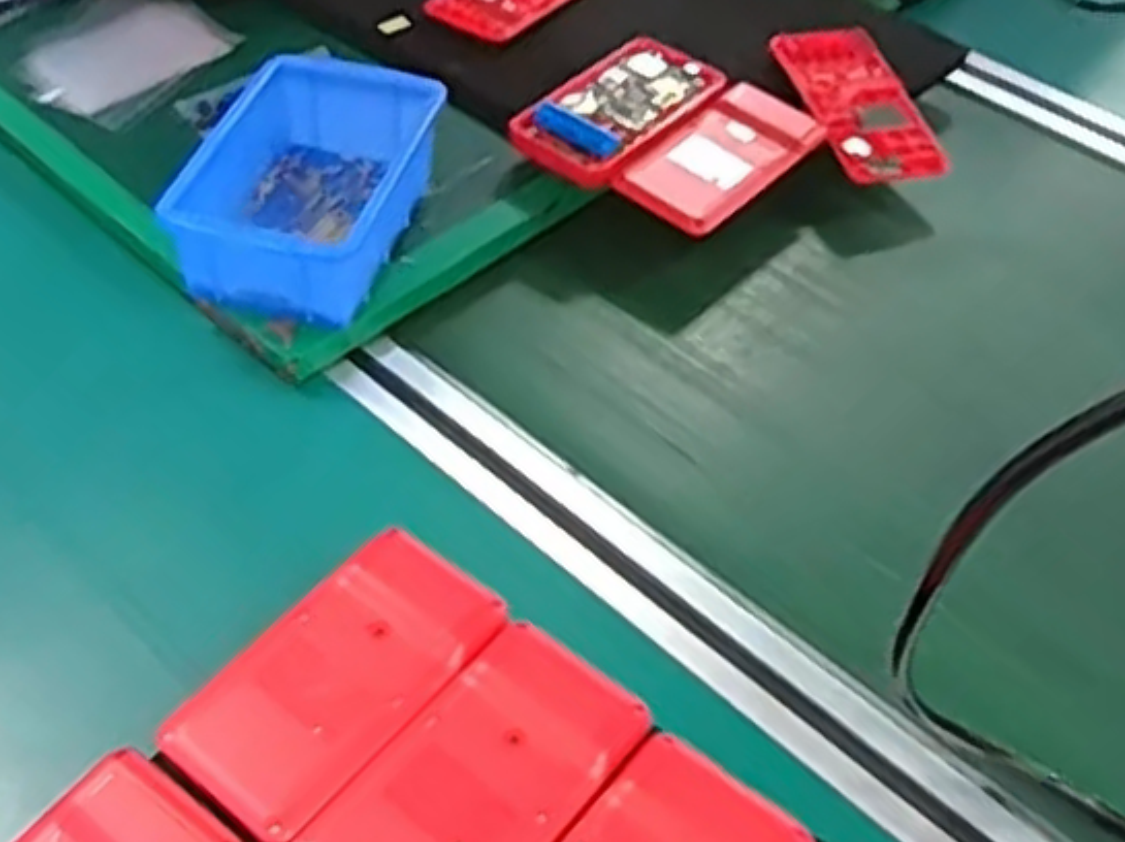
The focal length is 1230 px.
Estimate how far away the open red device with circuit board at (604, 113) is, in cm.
68.4
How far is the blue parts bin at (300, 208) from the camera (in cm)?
61.9
